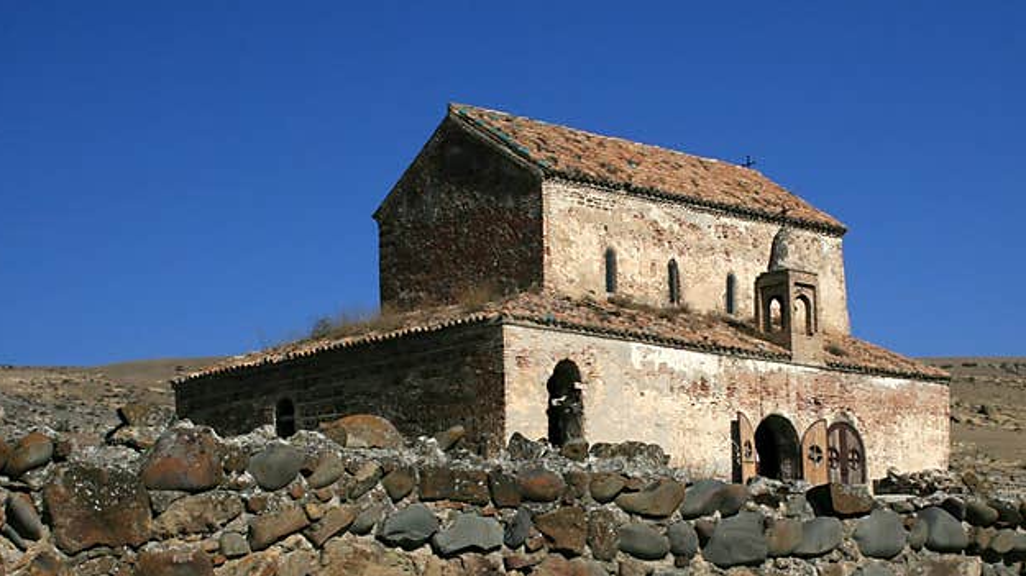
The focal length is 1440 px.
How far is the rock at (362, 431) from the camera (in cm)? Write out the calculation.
Edges: (321, 429), (399, 432)
True size: about 31.1 cm
Size in pixels = sqrt((399 - 321)^2 + (432 - 429)^2) = 78 px
Depth = focal length * true size / size in pixels = 1440 * 31.1 / 78 = 574.2 cm
